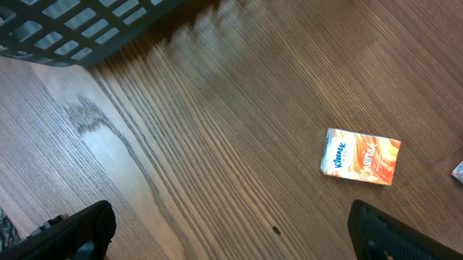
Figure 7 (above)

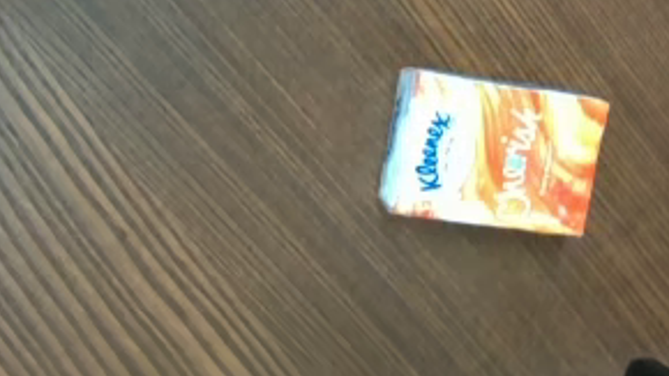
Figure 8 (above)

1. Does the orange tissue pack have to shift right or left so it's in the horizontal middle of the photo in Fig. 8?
left
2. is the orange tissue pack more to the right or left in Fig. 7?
right
